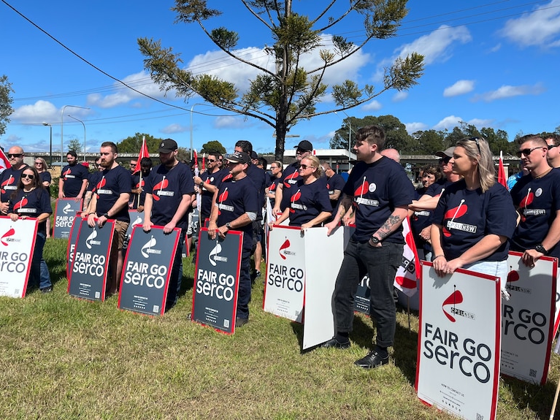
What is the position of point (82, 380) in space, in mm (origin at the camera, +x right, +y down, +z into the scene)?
(-1653, 1432, 3642)

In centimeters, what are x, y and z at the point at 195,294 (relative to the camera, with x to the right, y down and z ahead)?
(-102, 101, 524)

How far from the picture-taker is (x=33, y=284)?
632 cm

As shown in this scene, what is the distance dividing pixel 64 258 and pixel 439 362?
291 inches

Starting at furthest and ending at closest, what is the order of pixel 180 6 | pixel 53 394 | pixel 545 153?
pixel 180 6 > pixel 545 153 > pixel 53 394

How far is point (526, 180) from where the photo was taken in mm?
4469

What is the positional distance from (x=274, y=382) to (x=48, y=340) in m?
2.45

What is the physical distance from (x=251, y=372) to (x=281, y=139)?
9.71 metres

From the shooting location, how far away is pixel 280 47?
40.0ft

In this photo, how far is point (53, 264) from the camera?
795cm

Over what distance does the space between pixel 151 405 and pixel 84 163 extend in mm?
9509

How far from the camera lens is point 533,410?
3462mm

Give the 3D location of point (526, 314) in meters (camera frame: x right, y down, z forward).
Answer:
(2.15, 0.91, 3.90)

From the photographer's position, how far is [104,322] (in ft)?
16.5

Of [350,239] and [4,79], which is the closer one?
[350,239]

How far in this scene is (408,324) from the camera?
5493mm

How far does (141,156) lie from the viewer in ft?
32.3

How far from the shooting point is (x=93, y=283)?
5839mm

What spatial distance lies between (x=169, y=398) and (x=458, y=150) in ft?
9.74

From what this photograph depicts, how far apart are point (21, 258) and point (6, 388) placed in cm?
290

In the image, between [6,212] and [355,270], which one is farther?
[6,212]

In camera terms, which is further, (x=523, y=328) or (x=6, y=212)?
(x=6, y=212)

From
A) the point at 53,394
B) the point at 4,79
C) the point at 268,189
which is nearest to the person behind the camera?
the point at 53,394
